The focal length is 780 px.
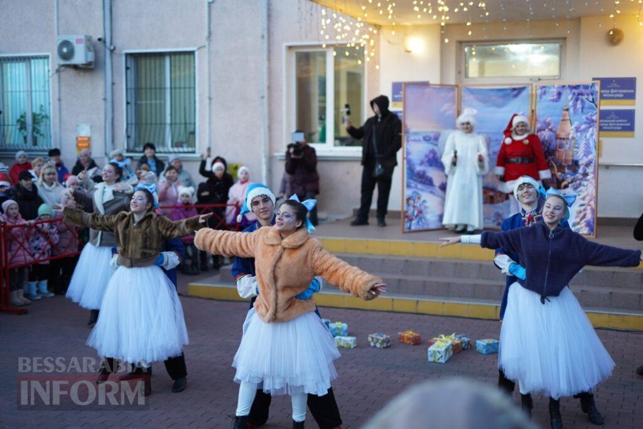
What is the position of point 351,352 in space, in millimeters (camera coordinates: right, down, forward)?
(318, 1468, 8375)

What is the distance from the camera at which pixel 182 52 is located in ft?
51.4

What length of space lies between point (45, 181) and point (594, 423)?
8500 mm

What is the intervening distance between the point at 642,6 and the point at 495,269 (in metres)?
4.67

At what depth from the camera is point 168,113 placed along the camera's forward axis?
52.8ft

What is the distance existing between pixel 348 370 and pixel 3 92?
12789 millimetres

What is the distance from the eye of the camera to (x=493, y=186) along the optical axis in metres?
12.4

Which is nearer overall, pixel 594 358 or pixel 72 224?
pixel 594 358

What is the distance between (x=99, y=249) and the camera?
9.12 meters

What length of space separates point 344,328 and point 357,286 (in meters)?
3.65

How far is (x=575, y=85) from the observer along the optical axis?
11391 millimetres

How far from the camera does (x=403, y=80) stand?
1358 centimetres

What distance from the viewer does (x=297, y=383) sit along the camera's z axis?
544cm

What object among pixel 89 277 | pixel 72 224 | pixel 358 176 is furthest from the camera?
pixel 358 176

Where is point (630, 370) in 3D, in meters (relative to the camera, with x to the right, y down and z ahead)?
(3.00, 1.51, 7.62)

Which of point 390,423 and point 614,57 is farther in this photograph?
point 614,57

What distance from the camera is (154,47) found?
15766mm

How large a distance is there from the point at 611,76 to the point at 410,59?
3.29m

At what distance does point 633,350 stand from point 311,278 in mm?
4397

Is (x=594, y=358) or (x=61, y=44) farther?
(x=61, y=44)

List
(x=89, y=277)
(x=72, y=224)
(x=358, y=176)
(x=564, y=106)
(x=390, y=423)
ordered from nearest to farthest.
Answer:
(x=390, y=423)
(x=72, y=224)
(x=89, y=277)
(x=564, y=106)
(x=358, y=176)

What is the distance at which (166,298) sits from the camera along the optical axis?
687 centimetres

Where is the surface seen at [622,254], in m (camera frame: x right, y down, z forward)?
(2.21, 0.29, 5.76)
